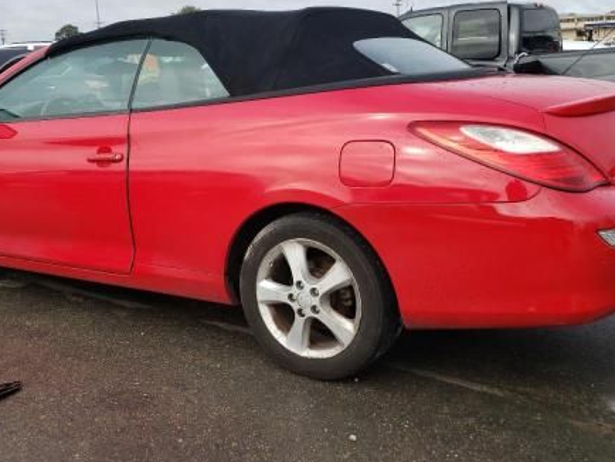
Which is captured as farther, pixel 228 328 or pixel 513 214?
pixel 228 328

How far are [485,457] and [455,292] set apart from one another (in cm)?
55

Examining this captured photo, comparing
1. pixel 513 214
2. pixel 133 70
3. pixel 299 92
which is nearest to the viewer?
pixel 513 214

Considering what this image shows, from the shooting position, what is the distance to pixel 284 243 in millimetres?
2770

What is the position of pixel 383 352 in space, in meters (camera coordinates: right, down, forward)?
(0.29, 0.47, 2.72)

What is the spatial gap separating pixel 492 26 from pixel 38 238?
6.63 meters

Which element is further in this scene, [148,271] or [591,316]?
[148,271]

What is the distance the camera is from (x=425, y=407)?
8.66 feet

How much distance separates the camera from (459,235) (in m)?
2.39

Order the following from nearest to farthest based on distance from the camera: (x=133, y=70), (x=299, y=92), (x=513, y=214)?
1. (x=513, y=214)
2. (x=299, y=92)
3. (x=133, y=70)

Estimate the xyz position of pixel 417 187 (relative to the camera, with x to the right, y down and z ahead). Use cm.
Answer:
(37, -15, 242)

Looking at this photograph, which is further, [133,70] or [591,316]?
[133,70]

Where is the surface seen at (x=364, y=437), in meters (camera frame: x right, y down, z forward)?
(0.20, 0.72, 2.44)

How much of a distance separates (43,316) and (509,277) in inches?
96.9

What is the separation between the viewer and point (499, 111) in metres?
2.41

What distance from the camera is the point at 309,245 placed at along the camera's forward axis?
274 cm

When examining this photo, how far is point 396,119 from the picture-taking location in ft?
8.11

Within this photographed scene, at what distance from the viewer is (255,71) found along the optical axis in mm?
2947

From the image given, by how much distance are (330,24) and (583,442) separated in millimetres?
1996

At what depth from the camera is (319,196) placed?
2.60m

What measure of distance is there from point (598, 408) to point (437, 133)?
1.17m

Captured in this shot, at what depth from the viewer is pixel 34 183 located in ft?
11.3

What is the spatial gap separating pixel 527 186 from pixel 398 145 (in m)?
0.45
